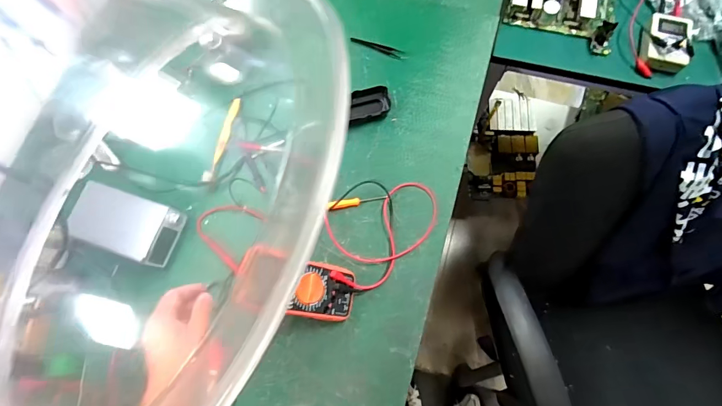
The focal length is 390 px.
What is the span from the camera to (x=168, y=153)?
2.145 ft

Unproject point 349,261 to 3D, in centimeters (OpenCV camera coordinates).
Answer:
(-1.8, 9.5, 62.8)

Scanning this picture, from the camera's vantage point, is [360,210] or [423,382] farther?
[423,382]

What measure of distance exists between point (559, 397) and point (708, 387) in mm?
439

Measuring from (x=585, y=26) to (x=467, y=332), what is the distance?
0.947 metres

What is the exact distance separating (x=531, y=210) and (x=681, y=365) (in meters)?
0.525

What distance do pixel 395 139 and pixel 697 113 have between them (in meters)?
0.425

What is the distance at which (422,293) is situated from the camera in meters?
0.611

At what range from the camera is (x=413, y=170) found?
67.1 cm

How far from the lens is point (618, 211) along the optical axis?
598mm

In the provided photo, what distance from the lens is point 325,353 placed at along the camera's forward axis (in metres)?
0.594

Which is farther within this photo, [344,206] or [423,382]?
[423,382]

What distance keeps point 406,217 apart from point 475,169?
696 millimetres

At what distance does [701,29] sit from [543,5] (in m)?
0.290

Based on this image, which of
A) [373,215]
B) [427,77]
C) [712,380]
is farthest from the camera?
[712,380]

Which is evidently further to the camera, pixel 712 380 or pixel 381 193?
pixel 712 380

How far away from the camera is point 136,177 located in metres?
0.623

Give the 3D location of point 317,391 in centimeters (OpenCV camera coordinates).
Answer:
(-6.6, 28.5, 58.5)

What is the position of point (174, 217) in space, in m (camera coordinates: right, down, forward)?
(-0.300, 0.023, 0.622)

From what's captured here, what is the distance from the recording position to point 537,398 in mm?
628

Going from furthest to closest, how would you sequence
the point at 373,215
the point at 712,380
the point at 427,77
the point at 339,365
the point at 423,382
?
the point at 423,382
the point at 712,380
the point at 427,77
the point at 373,215
the point at 339,365

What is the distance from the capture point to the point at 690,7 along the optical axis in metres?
0.706

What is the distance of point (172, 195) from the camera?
66.5 centimetres
